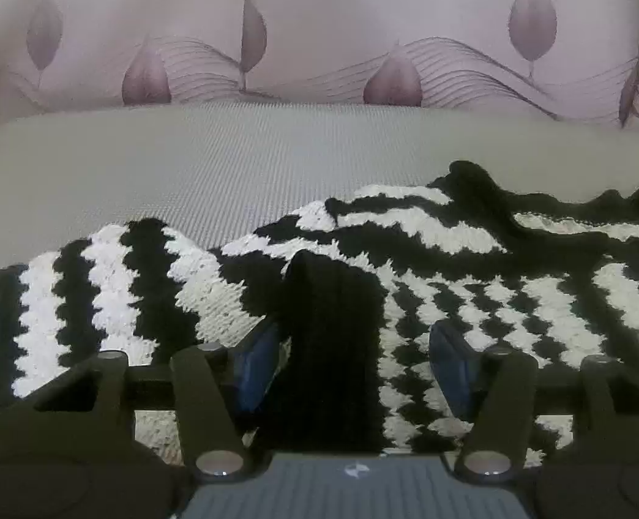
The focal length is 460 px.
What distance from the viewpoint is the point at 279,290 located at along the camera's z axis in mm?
169

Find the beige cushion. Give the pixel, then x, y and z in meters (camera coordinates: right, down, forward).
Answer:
[178, 163], at (-0.105, -0.069, 0.321)

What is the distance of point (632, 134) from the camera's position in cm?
40.4

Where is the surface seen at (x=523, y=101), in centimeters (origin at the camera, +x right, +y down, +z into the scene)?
(21.1, -16.2, 42.0)

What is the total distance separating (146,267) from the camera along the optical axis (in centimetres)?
19.3

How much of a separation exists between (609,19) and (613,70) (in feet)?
0.19

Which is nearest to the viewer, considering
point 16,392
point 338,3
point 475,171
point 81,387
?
point 81,387

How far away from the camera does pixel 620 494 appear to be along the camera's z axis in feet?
0.15

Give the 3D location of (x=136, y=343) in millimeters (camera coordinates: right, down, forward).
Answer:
(-72, 33, 167)

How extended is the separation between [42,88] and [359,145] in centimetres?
37.8

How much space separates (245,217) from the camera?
262 mm

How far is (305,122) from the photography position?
38.3 cm

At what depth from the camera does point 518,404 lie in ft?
0.24

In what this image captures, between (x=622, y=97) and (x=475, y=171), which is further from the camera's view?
(x=622, y=97)

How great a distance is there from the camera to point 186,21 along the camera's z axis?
38.5cm

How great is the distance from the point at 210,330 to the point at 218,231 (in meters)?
0.10

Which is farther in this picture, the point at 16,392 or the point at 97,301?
the point at 97,301

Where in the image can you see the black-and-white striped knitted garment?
(484, 279)

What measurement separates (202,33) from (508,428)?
16.95 inches
